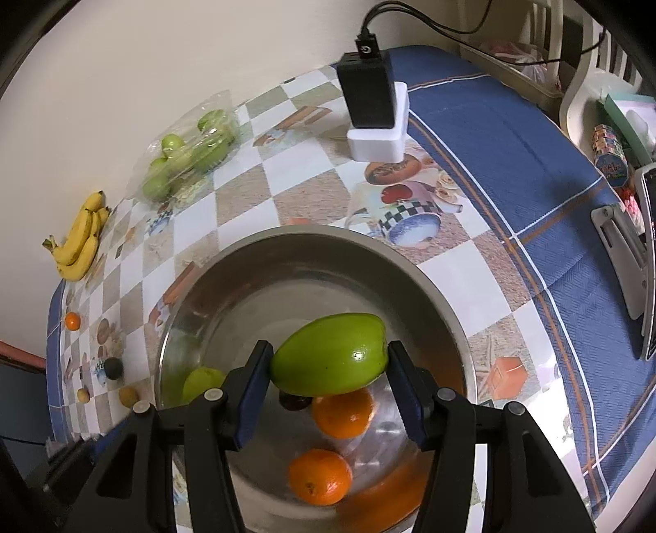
The distance from the camera to pixel (503, 158) is one hundred seventy-three millimetres.
Straight-line distance, pixel (386, 149) to pixel (527, 164): one hundred forty-five millimetres.
From where the picture was taken, pixel (493, 351) is about one hundred thirty-four millimetres away.
Taking depth into account, pixel (503, 158) and pixel (493, 351) are one hundred seventy-eight millimetres apart.
